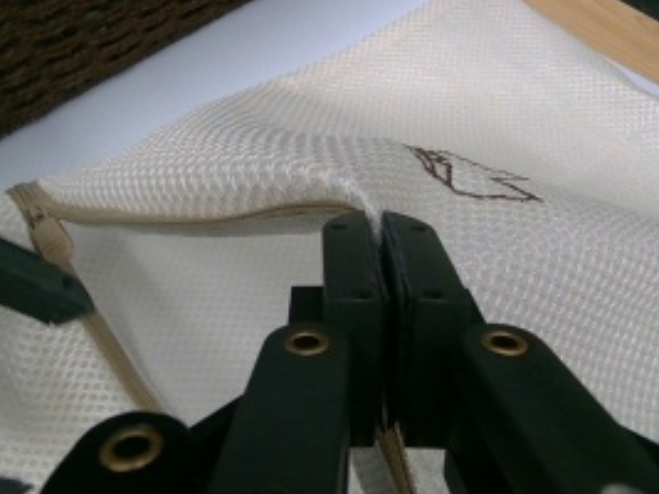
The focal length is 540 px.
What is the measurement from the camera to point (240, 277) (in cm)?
22.4

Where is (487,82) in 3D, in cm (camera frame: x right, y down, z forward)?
(9.2, -9.6, 31.2)

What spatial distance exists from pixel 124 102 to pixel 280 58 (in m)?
0.092

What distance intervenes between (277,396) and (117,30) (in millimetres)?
273

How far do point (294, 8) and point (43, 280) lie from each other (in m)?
0.249

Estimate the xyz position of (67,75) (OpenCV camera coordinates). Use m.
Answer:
(-0.135, -0.089, 0.274)

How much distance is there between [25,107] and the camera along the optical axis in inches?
10.53

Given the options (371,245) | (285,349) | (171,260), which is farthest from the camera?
(171,260)

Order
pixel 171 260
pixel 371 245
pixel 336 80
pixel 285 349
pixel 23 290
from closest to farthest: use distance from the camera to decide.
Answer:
pixel 285 349 → pixel 371 245 → pixel 23 290 → pixel 171 260 → pixel 336 80

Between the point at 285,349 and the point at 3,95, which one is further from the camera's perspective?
the point at 3,95

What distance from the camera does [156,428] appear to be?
6.1cm

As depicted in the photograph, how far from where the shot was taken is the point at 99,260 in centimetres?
22.7

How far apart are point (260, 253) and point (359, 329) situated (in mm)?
149

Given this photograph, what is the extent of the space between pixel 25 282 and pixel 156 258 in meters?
0.077

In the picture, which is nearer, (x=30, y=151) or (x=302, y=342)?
(x=302, y=342)

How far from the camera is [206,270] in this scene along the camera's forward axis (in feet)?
0.743

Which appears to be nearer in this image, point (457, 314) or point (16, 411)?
point (457, 314)

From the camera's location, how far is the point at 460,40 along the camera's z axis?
0.327m

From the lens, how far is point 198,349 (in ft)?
0.712

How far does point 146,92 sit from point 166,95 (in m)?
0.011

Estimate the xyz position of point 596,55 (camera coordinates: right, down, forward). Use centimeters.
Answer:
(16.3, -11.7, 32.6)

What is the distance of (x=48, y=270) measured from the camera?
0.530ft

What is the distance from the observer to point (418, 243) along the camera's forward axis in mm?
96
